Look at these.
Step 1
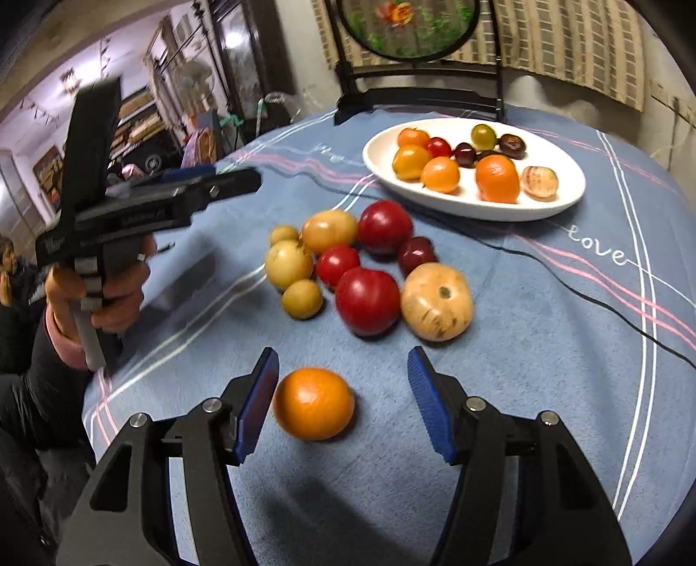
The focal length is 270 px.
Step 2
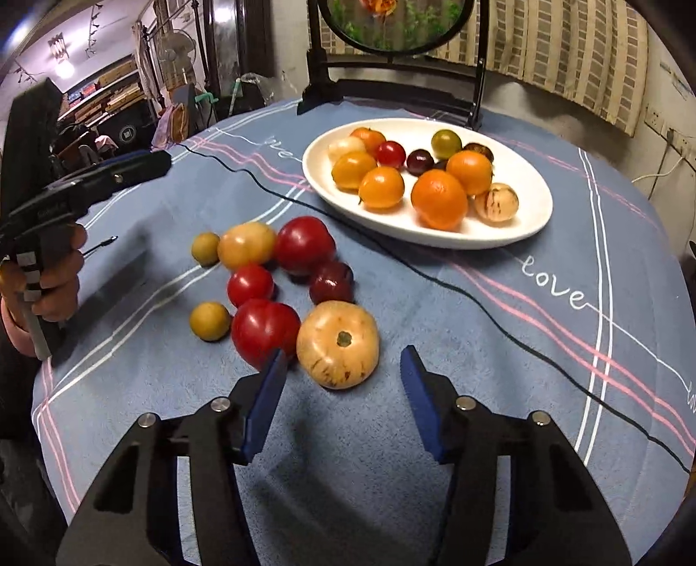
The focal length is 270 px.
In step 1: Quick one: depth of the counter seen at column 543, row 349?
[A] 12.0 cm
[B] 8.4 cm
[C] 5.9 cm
A
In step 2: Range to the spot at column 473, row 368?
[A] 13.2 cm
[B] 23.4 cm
A
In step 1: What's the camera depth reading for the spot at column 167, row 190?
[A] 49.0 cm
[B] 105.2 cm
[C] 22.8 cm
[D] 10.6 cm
D
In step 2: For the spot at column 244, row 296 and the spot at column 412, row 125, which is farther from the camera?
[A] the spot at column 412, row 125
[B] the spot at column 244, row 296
A
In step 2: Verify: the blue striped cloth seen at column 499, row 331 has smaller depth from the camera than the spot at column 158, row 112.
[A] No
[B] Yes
B
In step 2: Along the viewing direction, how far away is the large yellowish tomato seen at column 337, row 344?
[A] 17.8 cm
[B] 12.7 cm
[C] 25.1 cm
B
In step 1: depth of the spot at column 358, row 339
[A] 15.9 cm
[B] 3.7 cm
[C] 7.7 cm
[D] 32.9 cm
A
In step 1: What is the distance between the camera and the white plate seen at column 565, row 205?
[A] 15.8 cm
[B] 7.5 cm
A
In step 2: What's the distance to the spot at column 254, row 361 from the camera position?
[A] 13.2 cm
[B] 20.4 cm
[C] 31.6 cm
A
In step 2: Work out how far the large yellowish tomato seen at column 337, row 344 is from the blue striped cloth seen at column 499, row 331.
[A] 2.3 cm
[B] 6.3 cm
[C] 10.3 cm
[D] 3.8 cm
C
